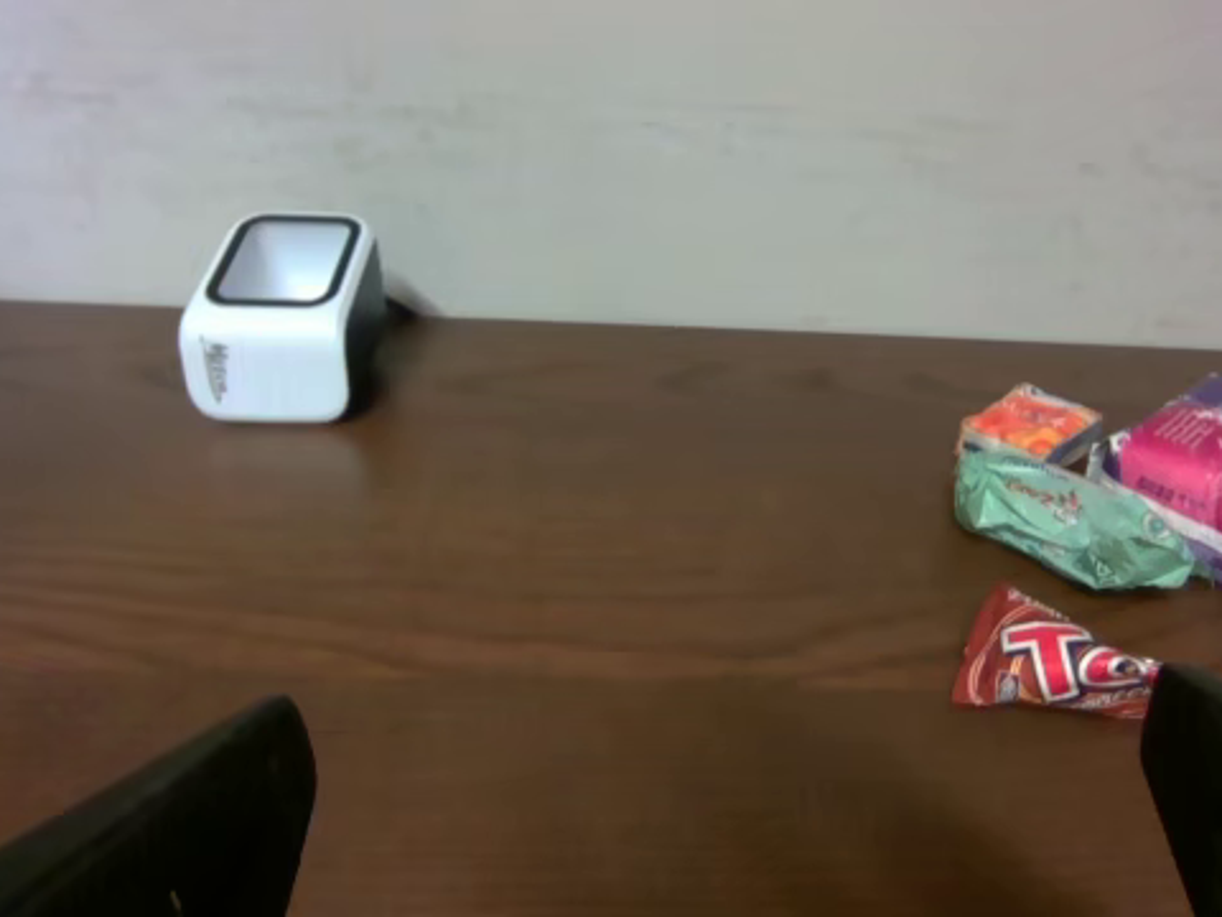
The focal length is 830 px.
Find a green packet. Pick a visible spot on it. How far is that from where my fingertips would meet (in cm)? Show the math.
Where the fingertips would meet: pixel (706, 758), depth ≈ 9.5 cm
Green packet: pixel (1085, 526), depth ≈ 37.8 cm
Forward = object depth − fingertip depth = 37.8 − 9.5 = 28.3 cm
Right of the fingertips ≈ 17.4 cm
Down from the fingertips ≈ -0.2 cm
Distance = √(forward² + right² + down²) = √(28.3² + 17.4² + (-0.2)²) = 33.2 cm
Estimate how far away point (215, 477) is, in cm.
42.0
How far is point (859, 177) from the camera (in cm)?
56.4
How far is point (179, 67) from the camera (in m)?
0.51
